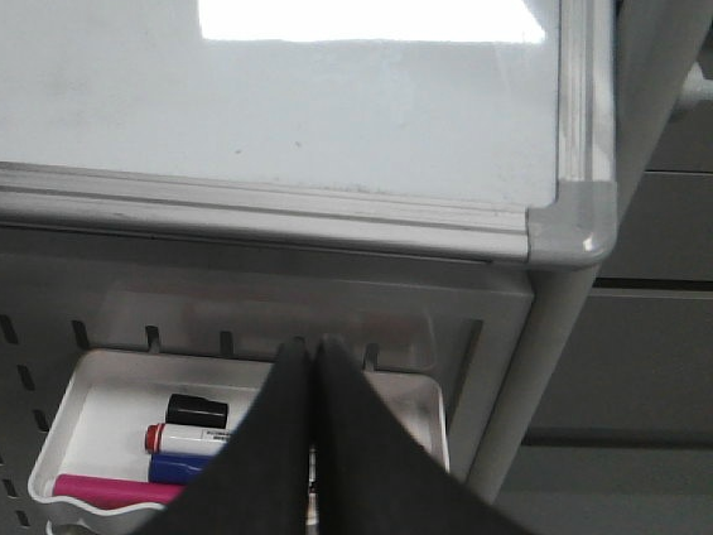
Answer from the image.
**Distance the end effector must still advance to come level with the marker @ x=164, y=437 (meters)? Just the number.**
0.165

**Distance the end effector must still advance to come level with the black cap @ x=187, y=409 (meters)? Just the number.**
0.180

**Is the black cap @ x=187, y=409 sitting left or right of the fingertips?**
left

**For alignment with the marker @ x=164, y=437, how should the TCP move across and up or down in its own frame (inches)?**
left 3.0, then down 5.8

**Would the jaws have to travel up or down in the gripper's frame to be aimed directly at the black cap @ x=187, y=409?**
down

